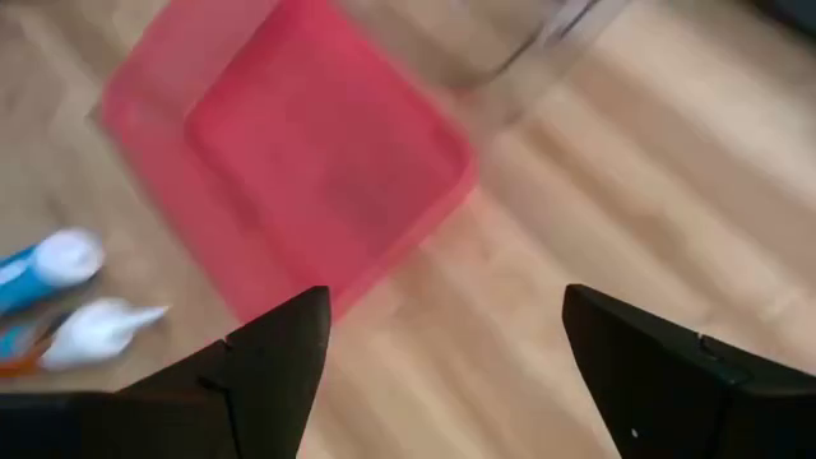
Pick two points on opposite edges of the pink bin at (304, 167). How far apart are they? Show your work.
Real size: about 25.2 cm
Edge pixels: (155, 22), (389, 267)
Size in the image = sqrt((389 - 155)^2 + (267 - 22)^2) = 339 px
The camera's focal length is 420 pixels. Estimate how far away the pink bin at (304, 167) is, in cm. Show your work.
Depth = focal length * real size / size in the image = 420 * 25.2 / 339 = 31.2 cm
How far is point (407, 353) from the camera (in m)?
0.304
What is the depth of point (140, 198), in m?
0.393
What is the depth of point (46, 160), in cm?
43.8
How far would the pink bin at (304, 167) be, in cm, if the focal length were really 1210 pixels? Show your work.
Depth = focal length * real size / size in the image = 1210 * 25.2 / 339 = 89.9 cm
